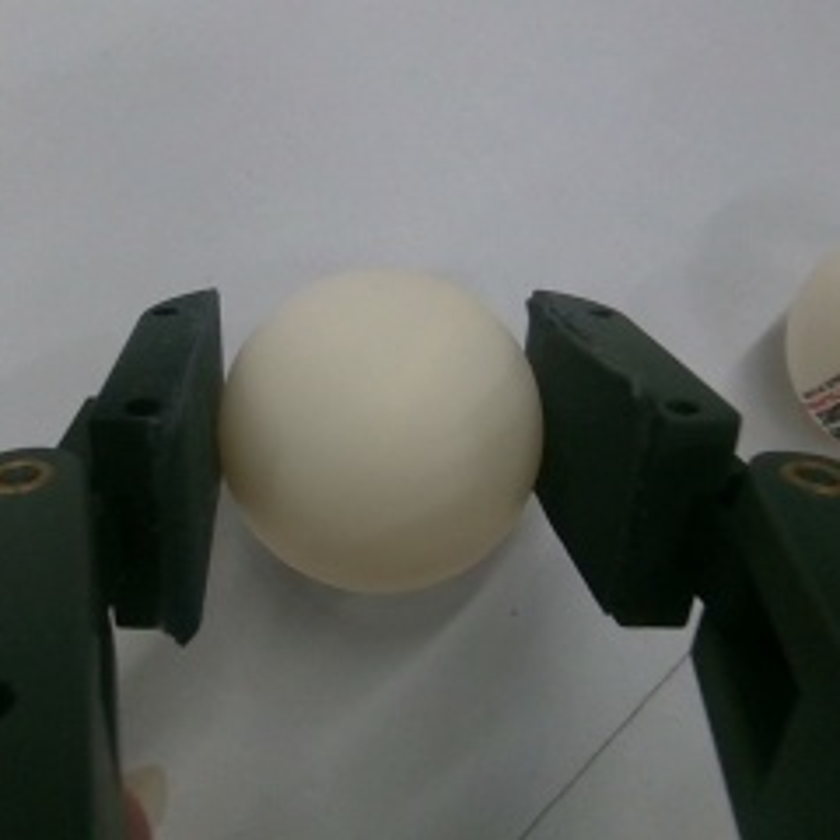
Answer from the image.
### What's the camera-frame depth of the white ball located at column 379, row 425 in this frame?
8.2 centimetres

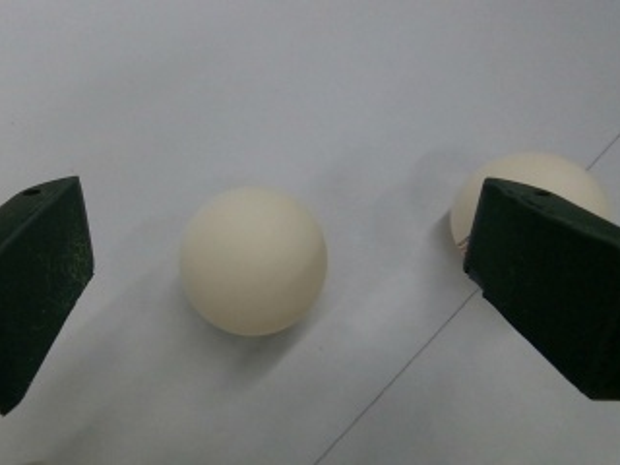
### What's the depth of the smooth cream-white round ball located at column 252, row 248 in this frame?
9.8 centimetres

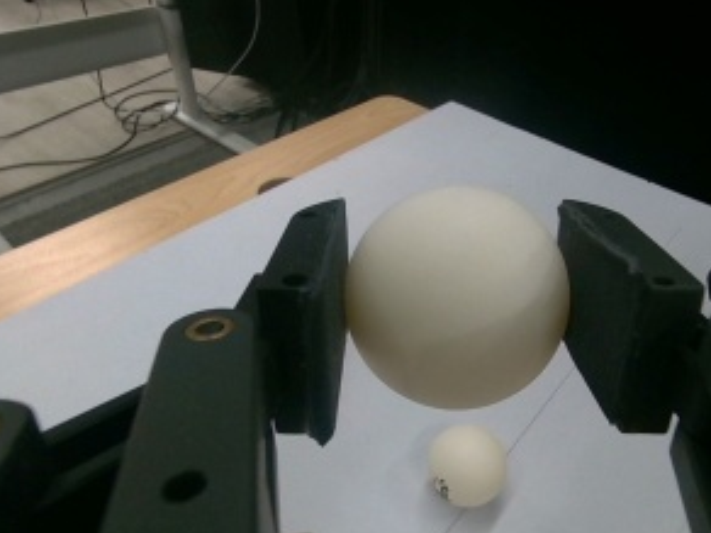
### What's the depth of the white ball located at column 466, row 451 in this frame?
25.4 centimetres

